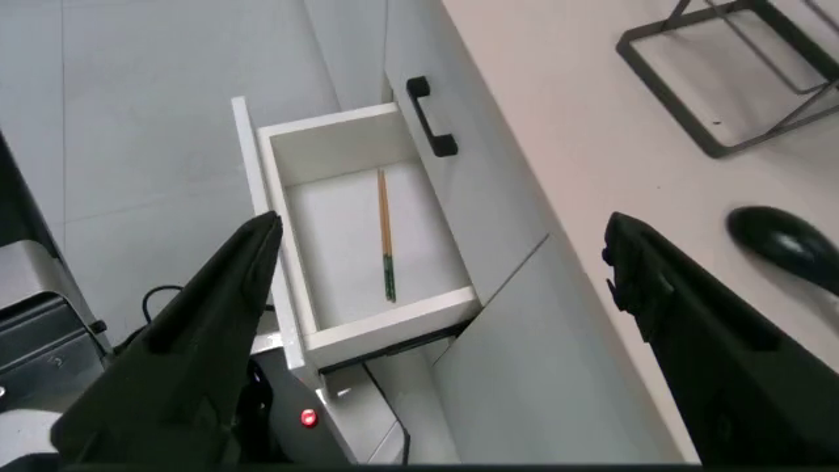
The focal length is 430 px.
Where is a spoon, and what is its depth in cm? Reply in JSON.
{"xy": [767, 230], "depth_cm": 24.9}
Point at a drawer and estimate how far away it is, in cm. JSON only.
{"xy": [312, 157], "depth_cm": 67.2}
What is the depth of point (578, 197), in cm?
26.2
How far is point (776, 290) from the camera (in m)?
0.250
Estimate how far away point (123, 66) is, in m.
1.251
